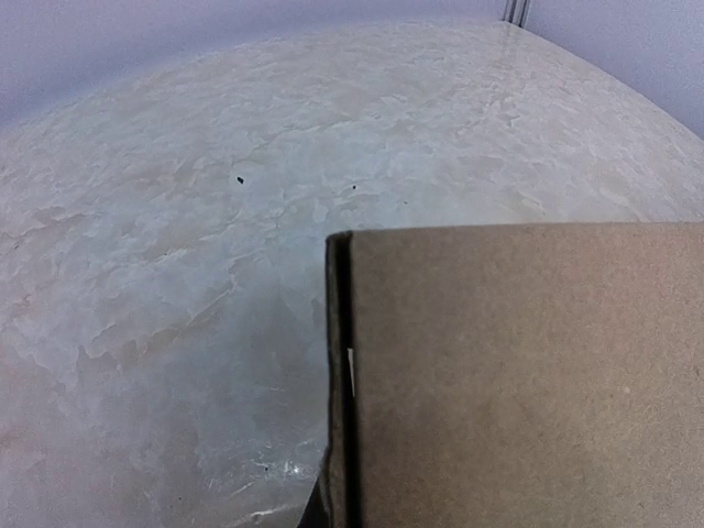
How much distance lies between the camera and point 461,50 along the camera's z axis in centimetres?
39.6

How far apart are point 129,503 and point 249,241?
0.429 ft

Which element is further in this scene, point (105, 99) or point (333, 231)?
point (105, 99)

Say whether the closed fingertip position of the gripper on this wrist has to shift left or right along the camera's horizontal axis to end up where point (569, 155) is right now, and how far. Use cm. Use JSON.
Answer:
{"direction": "right", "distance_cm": 16.5}

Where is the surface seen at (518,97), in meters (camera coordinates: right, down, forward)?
(0.156, -0.157, 0.320)

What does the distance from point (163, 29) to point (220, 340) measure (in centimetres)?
38.1

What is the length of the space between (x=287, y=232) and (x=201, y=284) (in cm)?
5.0

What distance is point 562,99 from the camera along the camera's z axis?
1.097 ft

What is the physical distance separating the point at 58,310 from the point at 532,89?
428 millimetres

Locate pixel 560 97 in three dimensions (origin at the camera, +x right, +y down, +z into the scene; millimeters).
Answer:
(214, -173, 336)

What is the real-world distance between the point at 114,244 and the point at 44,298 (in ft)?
0.163

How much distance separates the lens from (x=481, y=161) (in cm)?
24.3

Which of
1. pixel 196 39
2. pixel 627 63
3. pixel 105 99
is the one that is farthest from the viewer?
pixel 627 63

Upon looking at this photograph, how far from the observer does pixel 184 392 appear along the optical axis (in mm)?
136

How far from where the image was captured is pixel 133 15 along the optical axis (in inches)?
12.19

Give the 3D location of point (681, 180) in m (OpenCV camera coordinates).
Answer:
(0.305, -0.078, 0.264)

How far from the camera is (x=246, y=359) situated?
0.148 meters

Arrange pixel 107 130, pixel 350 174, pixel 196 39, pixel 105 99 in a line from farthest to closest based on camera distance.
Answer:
pixel 196 39 > pixel 105 99 > pixel 107 130 > pixel 350 174

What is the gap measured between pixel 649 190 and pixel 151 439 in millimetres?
358

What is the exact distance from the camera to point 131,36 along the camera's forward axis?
0.326 metres

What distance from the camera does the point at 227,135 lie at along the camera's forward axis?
0.248m

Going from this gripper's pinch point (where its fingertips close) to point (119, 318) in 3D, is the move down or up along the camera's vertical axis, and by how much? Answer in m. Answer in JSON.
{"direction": "up", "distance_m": 0.026}

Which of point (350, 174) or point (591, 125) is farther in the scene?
point (591, 125)

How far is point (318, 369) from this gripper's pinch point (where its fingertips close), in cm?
5.6

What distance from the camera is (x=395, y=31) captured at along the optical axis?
0.424m

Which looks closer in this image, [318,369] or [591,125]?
[318,369]

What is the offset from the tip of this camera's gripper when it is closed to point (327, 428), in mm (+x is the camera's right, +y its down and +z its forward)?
(-11, 8, 38)
